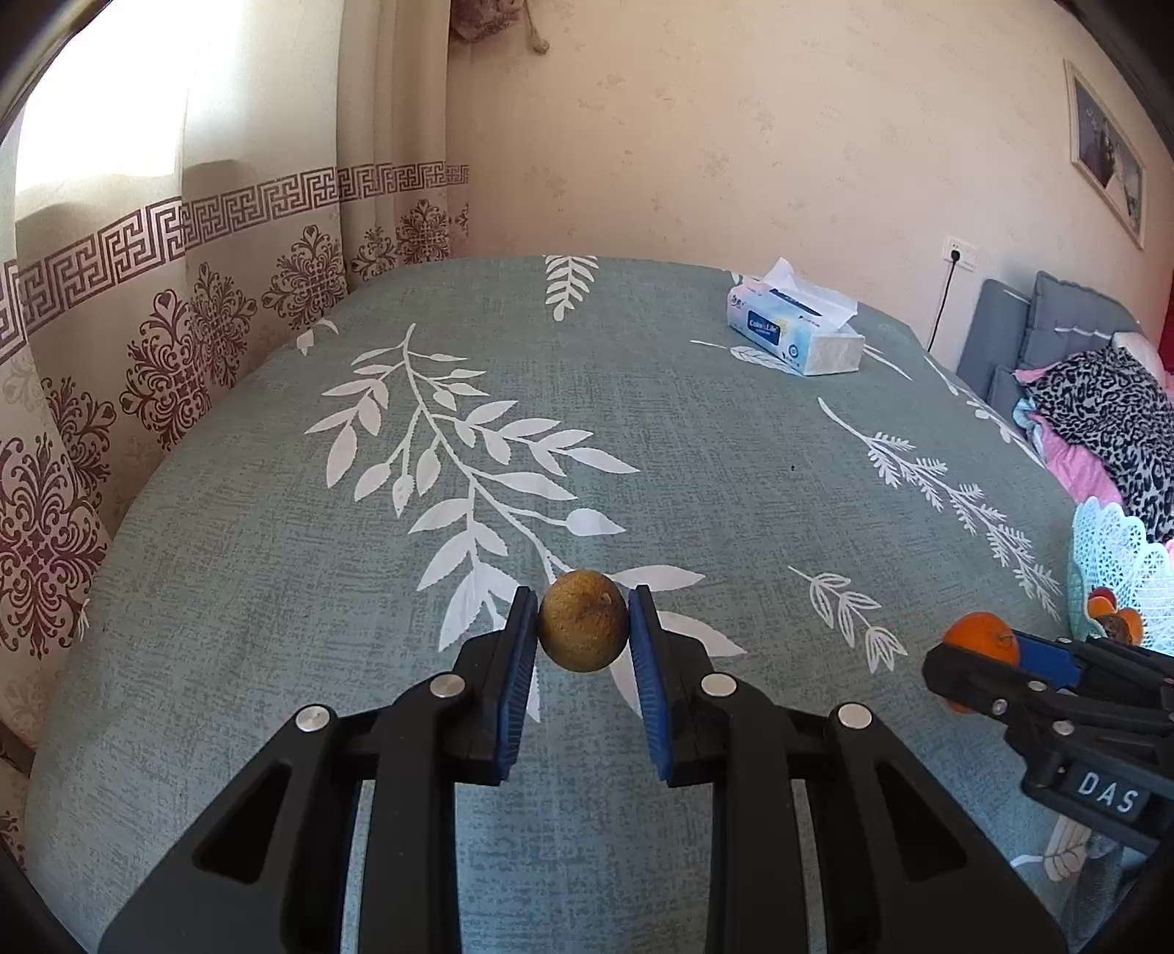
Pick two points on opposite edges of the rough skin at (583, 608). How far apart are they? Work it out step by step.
True span ≈ 2.9 cm
Opposite edges: (583, 569), (583, 673)
Span in pixels = 673 − 569 = 104 px
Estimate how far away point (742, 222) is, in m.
1.001
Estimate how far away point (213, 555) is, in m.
0.168
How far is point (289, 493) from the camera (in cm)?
21.2
